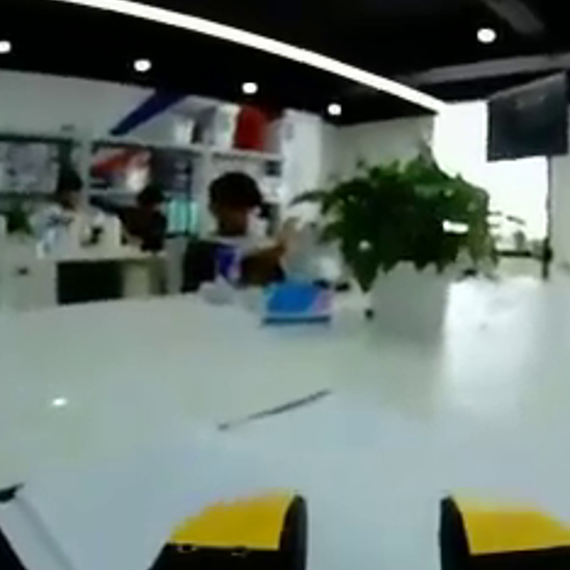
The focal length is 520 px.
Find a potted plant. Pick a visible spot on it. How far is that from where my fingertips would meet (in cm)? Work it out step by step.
Where the fingertips would meet: at (354, 482), depth ≈ 12.4 cm
Potted plant: at (408, 222), depth ≈ 83.4 cm
Ahead = object depth - fingertip depth = 83.4 - 12.4 = 71.0 cm
Right of the fingertips ≈ 7.3 cm
Down from the fingertips ≈ -14.8 cm
Total distance = √(ahead² + right² + down²) = √(71.0² + 7.3² + (-14.8)²) = 72.9 cm
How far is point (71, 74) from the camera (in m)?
4.442
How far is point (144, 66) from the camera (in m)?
5.002
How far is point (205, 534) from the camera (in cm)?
8.9
